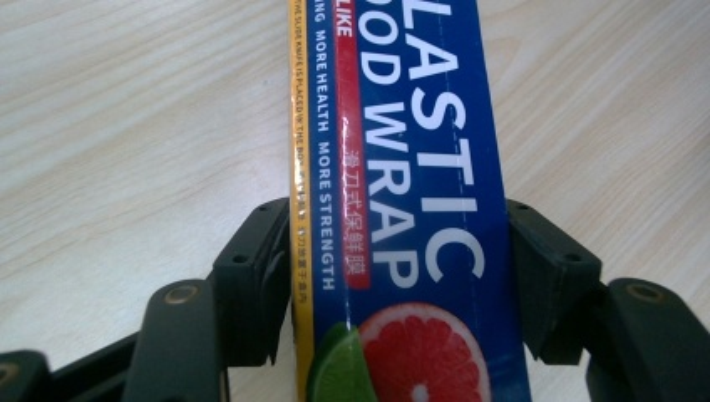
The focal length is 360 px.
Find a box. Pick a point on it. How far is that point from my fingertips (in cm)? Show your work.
Where the fingertips would meet: pixel (386, 225), depth ≈ 11.4 cm
Box: pixel (407, 330), depth ≈ 7.1 cm
Forward = object depth − fingertip depth = 7.1 − 11.4 = -4.3 cm
Right of the fingertips ≈ 0.1 cm
Down from the fingertips ≈ 1.8 cm
Straight-line distance = √(forward² + right² + down²) = √((-4.3)² + 0.1² + 1.8²) = 4.7 cm
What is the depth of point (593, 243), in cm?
14.7
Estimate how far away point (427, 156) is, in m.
0.08
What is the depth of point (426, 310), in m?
0.07
